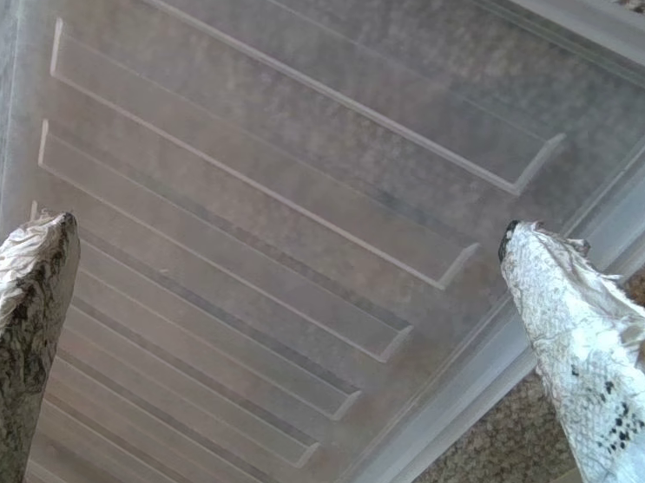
Depth check: which is nearer the camera, the surface at (211, 204) or the surface at (111, 438)?
The surface at (211, 204) is the nearer one.
For the log: distance between the surface at (253, 396) and the surface at (569, 49), in centimeters?
About 14 centimeters apart.
Work out how far the surface at (330, 256) is from the camera's viewpoint. Answer in centimeters.
17 centimeters or so.
Identify whichever of the surface at (569, 49) and the surface at (253, 396) lies farther from the camera.
The surface at (253, 396) is the farther one.
The surface at (414, 4) is how far from the camera, in centimeters?
About 13 centimeters.
Where along the depth axis is the surface at (277, 480), counting from the camera, in centimeters?
21 centimeters or so.
